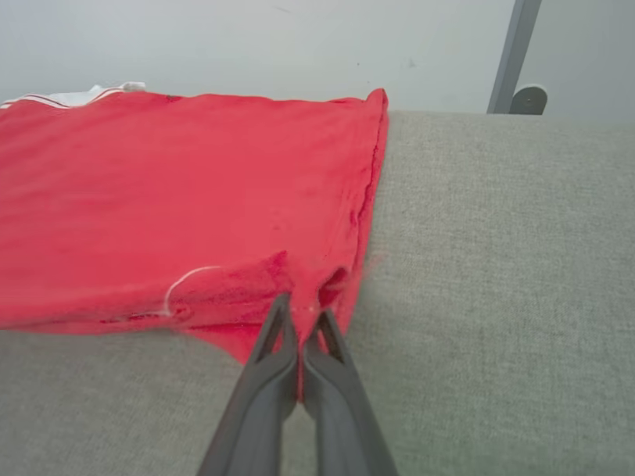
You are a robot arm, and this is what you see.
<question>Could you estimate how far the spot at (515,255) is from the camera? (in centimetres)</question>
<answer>21.6cm</answer>
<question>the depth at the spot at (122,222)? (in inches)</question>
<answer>9.6in</answer>
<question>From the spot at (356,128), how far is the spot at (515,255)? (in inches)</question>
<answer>5.8in</answer>
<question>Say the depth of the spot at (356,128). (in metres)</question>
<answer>0.299m</answer>
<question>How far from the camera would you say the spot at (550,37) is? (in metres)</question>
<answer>0.479m</answer>
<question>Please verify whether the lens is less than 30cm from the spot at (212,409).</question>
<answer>Yes</answer>
